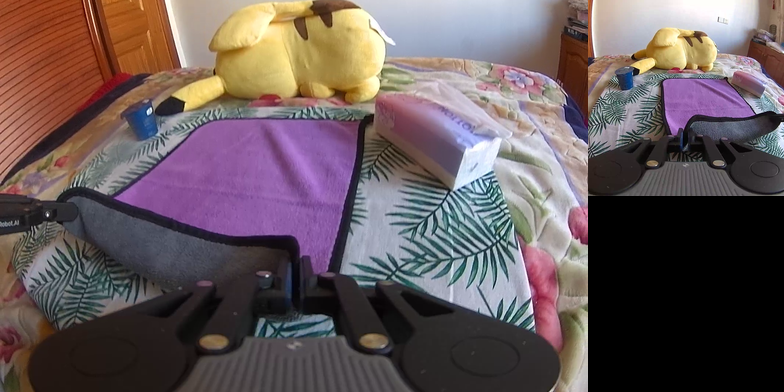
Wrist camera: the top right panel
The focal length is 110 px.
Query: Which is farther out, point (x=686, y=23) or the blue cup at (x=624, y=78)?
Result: point (x=686, y=23)
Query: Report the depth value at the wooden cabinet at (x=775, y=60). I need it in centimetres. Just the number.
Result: 105.8
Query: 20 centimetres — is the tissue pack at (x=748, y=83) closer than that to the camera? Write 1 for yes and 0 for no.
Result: 0
